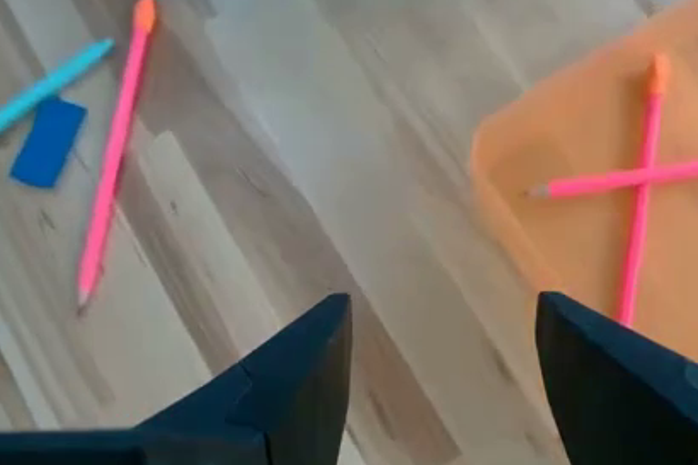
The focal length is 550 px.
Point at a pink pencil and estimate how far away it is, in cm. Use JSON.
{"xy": [143, 7], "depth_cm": 31.4}
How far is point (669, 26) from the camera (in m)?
0.321
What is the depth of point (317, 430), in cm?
7.6
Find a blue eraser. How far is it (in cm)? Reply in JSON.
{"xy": [60, 116], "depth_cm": 30.6}
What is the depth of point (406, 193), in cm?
30.3
